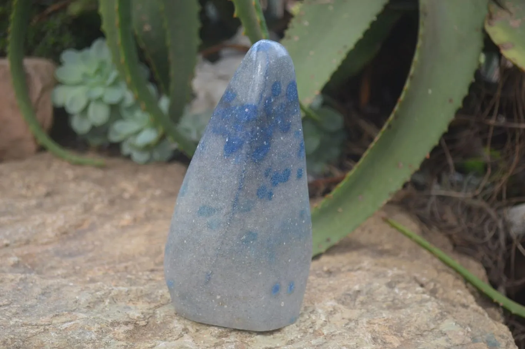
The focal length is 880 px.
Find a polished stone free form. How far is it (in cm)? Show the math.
Pixel: (246, 205)
Opposite edges: (229, 325), (267, 42)
Size in the image = sqrt((267 - 229)^2 + (325 - 42)^2) = 286 px
Physical size: about 13.5 cm
Distance = focal length * physical size / size in the image = 880 * 13.5 / 286 = 41.5 cm
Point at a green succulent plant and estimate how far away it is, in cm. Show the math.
Pixel: (90, 90)
Opposite edges: (86, 47), (97, 144)
Size in the image = sqrt((97 - 86)^2 + (144 - 47)^2) = 98 px
Physical size: about 7.0 cm
Distance = focal length * physical size / size in the image = 880 * 7.0 / 98 = 62.9 cm
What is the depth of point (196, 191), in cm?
41.7
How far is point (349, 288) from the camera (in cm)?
47.4
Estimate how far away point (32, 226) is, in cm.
51.9
